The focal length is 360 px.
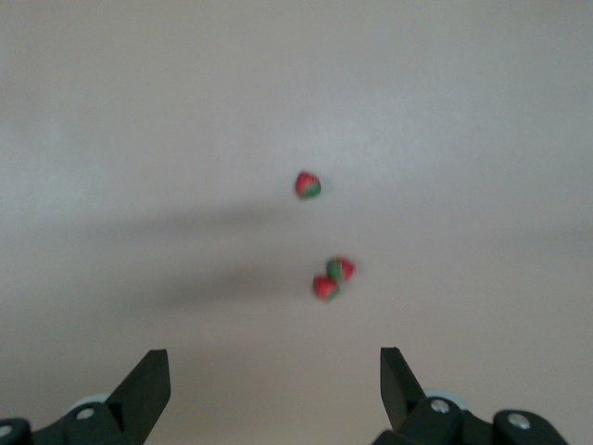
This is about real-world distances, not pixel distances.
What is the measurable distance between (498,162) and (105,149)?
0.529 metres

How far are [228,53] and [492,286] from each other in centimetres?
48.1

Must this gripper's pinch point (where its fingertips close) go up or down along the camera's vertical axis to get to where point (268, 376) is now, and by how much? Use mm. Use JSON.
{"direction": "down", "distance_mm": 164}

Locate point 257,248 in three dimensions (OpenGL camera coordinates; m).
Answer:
(-0.058, -0.035, -0.499)

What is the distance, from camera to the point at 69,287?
0.501m

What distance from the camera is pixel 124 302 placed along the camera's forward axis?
50.6 cm

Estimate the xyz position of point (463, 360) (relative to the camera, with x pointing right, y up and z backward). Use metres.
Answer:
(0.241, -0.199, -0.521)

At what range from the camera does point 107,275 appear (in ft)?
1.641

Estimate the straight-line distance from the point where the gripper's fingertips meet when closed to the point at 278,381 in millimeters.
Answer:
401

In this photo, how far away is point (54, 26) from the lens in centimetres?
45.6

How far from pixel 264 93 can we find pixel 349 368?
15.92 inches

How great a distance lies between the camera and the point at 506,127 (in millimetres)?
475

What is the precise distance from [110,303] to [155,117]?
0.879 feet

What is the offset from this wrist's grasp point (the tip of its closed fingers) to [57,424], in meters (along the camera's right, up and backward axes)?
(-0.058, 0.002, 0.062)

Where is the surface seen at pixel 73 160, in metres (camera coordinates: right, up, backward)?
(-0.303, 0.085, -0.478)

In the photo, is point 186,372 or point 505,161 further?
point 186,372

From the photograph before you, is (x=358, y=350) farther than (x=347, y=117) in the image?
Yes

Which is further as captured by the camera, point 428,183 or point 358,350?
point 358,350

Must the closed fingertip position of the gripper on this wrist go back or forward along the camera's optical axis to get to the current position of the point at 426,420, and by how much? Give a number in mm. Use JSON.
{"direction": "back", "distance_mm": 65}

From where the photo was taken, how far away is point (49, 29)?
45.7 cm

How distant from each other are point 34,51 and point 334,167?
41.8 cm

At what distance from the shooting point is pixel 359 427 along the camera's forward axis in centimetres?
53.5

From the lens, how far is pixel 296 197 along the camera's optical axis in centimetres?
48.8

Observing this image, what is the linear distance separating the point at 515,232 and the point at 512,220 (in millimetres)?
18

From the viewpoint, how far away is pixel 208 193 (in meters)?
0.486
